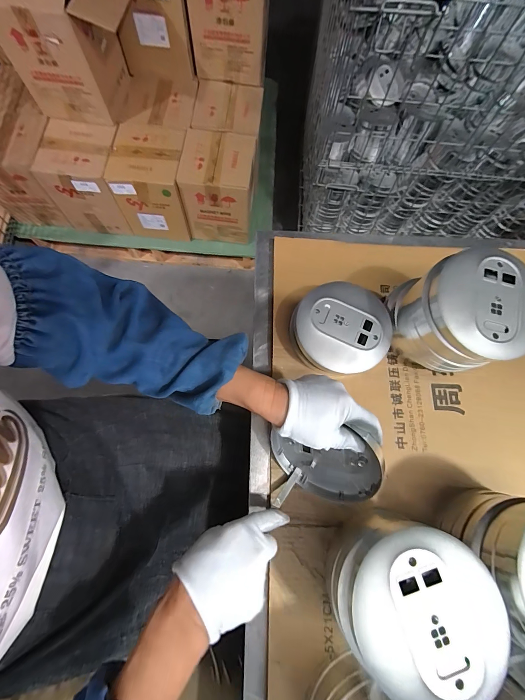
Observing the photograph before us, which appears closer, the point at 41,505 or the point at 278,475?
the point at 41,505

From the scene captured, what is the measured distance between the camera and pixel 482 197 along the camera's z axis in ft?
3.27

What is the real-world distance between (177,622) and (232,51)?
1.37 m

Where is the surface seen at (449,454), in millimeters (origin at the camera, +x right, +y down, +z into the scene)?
(252, 140, 408)

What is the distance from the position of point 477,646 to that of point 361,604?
0.10 metres

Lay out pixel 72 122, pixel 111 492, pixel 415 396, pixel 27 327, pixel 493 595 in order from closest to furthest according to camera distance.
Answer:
pixel 27 327, pixel 493 595, pixel 111 492, pixel 415 396, pixel 72 122

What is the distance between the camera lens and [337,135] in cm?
91.9

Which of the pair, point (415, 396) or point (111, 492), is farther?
point (415, 396)

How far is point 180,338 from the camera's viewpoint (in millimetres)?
311

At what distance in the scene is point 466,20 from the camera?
3.173 ft

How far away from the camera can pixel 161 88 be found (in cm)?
99.4

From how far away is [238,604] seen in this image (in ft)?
0.92

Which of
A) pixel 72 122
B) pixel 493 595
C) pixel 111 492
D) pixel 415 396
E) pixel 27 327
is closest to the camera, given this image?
pixel 27 327

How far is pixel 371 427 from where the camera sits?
12.28 inches

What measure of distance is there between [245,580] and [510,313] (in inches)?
15.39

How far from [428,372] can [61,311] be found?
456mm

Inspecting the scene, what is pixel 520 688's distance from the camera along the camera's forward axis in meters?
0.28

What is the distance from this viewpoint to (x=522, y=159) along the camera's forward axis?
35.42 inches

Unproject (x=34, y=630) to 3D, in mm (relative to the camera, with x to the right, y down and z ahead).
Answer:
(-221, 272, 294)

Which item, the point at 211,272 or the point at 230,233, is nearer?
the point at 230,233

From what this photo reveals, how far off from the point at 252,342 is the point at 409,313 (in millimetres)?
224

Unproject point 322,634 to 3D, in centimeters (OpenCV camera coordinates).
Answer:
(6.8, 32.3, 34.3)

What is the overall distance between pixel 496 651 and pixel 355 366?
0.931ft
